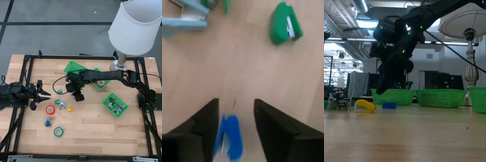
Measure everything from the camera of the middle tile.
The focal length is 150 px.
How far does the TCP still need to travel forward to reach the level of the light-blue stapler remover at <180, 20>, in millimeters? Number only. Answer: 51
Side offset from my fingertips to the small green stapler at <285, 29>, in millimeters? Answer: 48 to the right
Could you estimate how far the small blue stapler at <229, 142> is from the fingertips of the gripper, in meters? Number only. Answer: 0.05
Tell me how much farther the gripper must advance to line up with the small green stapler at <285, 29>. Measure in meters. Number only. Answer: 0.05
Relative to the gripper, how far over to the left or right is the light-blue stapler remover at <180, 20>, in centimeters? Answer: 5 to the left
